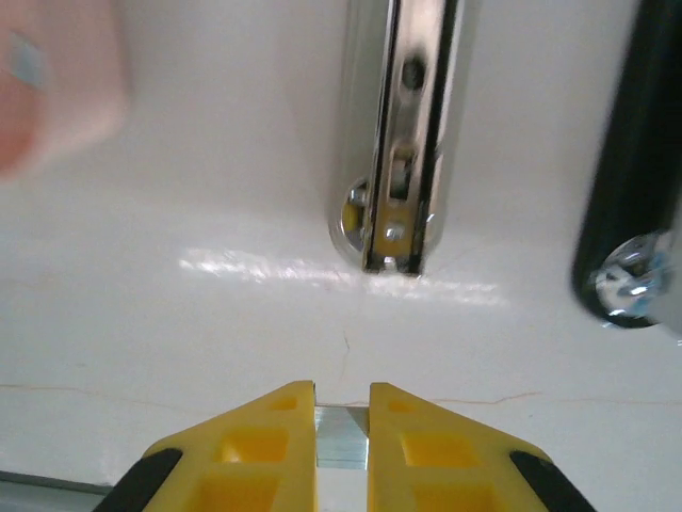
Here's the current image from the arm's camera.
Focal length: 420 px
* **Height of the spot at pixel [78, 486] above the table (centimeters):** 0.0
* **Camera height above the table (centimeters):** 13.3
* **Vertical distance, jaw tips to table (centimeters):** 5.8
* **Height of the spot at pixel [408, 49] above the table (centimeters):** 2.9
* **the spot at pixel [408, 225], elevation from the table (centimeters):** 3.3
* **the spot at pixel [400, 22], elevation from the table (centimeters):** 2.9
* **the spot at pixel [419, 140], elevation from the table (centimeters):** 3.1
